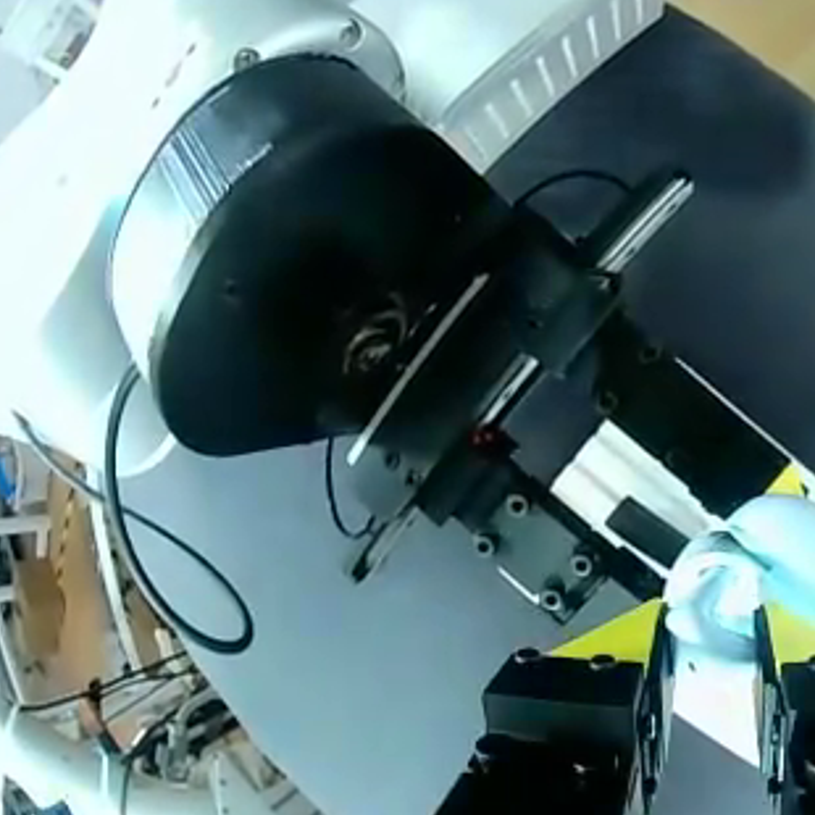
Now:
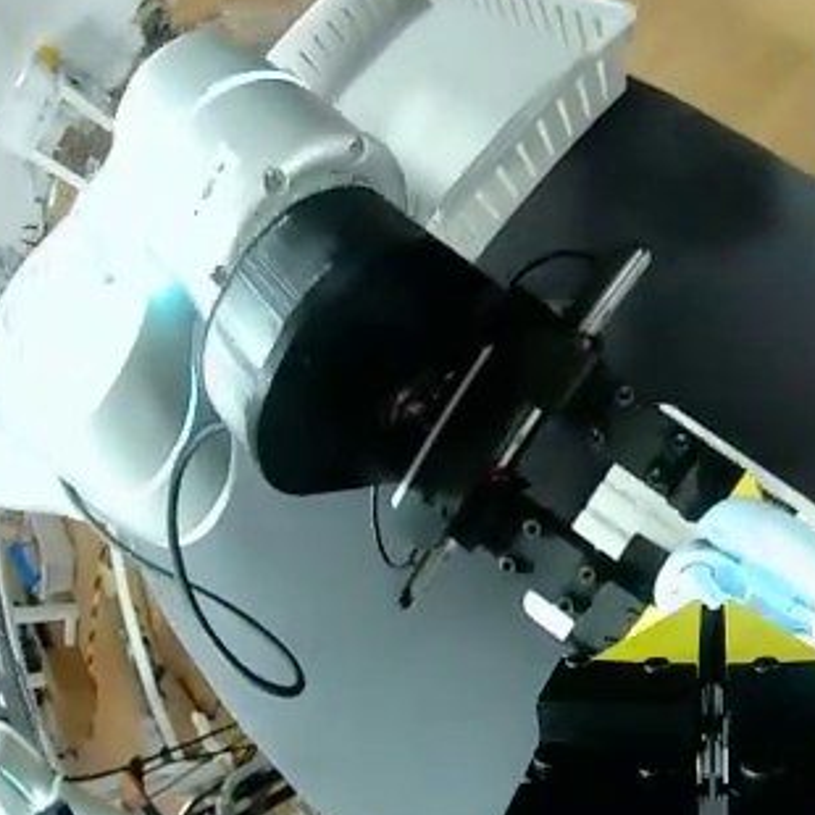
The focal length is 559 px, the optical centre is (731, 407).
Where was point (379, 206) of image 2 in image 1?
[355, 80]
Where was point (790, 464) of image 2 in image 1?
[797, 436]
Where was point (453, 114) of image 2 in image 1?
[471, 25]
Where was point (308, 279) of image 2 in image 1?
[240, 164]
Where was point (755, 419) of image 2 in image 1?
[768, 385]
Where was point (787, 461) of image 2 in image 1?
[794, 433]
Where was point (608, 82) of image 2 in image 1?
[644, 6]
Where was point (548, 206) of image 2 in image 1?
[564, 128]
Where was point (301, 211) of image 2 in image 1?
[248, 79]
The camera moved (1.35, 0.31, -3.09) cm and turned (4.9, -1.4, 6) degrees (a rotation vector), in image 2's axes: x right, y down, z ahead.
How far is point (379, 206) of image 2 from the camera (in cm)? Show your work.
In image 1: (355, 80)
Lens distortion: too large to triangulate
Depth by eye ≈ 9.6 cm
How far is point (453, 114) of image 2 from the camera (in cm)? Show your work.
In image 1: (471, 25)
Lens distortion: too large to triangulate
Depth by eye ≈ 38.0 cm
